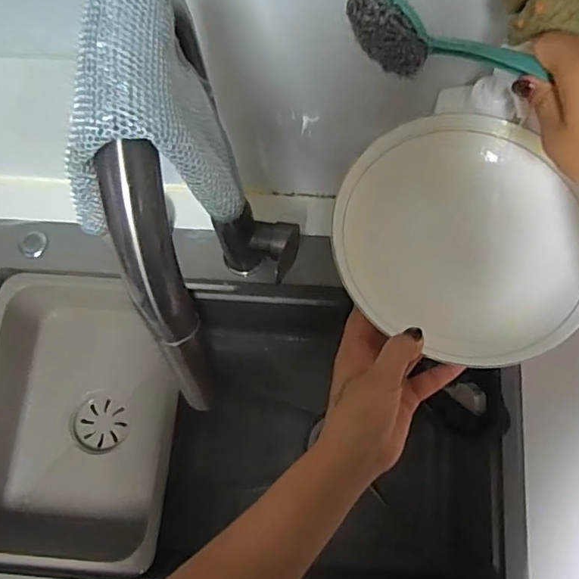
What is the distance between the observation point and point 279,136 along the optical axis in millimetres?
608

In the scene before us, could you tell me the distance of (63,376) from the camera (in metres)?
0.733

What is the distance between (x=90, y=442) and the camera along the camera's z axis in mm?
716

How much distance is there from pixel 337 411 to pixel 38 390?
1.719ft

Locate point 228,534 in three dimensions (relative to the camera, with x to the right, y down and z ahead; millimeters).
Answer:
(-40, 163, 342)

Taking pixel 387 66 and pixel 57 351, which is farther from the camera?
pixel 57 351

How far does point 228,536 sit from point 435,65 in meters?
0.426

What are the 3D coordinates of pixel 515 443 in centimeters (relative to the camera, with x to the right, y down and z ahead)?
(24.8, 17.1, 57.7)

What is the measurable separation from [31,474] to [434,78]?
25.69 inches

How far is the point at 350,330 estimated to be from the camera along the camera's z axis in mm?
402

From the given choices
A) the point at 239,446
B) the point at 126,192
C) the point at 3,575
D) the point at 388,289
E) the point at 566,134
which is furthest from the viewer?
the point at 239,446

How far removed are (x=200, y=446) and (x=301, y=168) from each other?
1.485 feet

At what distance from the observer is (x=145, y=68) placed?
0.232 metres

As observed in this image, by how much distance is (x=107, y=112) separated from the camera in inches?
8.62

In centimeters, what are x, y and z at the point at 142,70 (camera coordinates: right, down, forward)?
(-6.0, -8.9, 23.0)

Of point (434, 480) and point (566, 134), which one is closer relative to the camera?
point (566, 134)

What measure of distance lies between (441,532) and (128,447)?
44.3 cm

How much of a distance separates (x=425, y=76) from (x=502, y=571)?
1.637 feet

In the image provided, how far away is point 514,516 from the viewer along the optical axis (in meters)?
0.554

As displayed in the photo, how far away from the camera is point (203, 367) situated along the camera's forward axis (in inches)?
32.58

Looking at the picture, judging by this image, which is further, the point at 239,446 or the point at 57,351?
the point at 239,446

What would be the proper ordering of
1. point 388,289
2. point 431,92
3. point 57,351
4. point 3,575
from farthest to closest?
point 57,351, point 3,575, point 431,92, point 388,289

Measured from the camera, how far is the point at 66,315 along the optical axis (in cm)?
75.4
